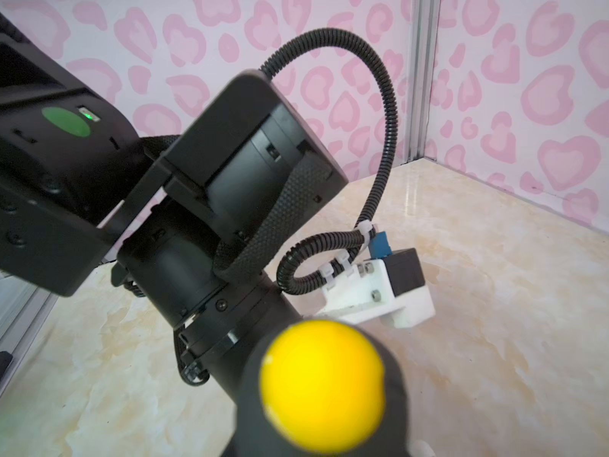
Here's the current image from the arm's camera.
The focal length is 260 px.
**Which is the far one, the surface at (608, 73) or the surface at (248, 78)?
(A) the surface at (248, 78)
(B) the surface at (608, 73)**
(B)

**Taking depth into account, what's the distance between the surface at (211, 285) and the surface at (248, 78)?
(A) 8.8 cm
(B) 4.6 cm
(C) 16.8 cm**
(A)

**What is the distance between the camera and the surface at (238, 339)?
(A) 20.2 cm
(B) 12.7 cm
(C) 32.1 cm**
(B)

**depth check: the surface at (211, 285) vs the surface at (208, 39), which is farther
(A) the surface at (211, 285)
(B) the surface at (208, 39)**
(B)

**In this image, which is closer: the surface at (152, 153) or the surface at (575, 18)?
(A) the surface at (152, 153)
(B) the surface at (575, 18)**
(A)

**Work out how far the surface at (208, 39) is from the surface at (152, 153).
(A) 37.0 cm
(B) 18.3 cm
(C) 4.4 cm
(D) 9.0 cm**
(A)

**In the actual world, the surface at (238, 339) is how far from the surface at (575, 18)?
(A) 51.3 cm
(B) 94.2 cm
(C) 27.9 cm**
(A)

